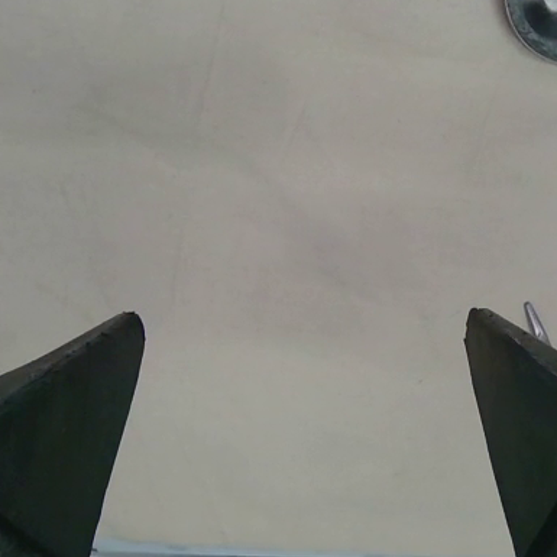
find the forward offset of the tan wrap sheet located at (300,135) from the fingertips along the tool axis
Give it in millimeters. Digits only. 133
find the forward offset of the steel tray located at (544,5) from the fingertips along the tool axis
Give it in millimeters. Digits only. 169
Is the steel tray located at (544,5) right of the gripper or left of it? right
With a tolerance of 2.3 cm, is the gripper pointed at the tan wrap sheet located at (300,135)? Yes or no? no
